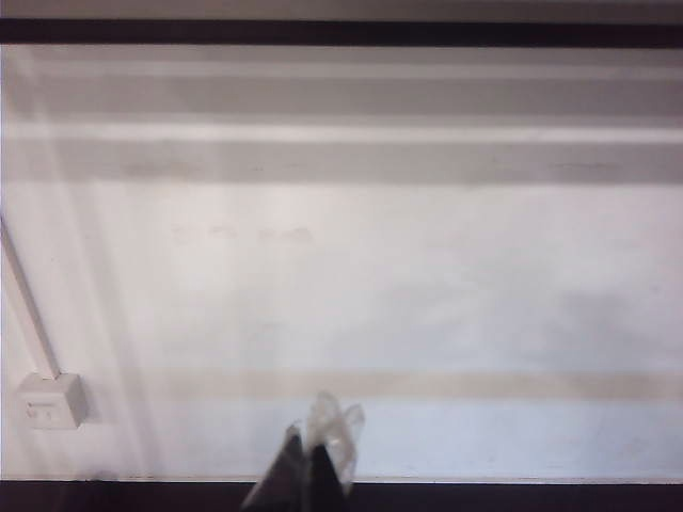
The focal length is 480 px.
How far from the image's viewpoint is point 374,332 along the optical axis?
0.54 m

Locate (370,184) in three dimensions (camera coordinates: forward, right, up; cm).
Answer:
(44.2, 2.0, 6.8)

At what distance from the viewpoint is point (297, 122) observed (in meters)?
0.41

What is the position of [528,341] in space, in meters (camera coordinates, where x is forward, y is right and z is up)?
(0.551, 0.205, -0.095)

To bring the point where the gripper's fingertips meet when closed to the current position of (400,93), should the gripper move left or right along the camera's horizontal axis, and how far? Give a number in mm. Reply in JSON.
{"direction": "right", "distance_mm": 62}

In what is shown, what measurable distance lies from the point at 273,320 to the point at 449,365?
215 millimetres

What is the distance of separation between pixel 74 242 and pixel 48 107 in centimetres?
12.9

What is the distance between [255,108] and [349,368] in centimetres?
31.5

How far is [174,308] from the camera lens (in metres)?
0.51

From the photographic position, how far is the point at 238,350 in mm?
545

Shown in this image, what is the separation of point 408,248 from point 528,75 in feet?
0.60

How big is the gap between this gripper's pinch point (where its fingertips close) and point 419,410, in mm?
423

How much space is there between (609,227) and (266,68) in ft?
1.16

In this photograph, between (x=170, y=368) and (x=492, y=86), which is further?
(x=170, y=368)

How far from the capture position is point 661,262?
49.3cm

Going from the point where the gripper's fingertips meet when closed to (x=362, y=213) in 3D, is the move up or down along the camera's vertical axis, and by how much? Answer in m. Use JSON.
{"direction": "up", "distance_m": 0.127}

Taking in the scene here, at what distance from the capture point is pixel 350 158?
42.8 centimetres

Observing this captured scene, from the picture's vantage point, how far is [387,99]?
1.315ft

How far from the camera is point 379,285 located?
499 millimetres

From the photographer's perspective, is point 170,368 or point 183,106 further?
point 170,368

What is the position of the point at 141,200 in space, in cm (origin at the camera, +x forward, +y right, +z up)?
(44.0, -18.9, 5.3)

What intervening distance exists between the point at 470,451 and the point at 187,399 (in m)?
0.38

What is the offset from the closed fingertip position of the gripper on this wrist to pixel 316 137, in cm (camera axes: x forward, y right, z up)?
(19.7, -0.9, 18.9)

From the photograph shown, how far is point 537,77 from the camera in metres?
0.40
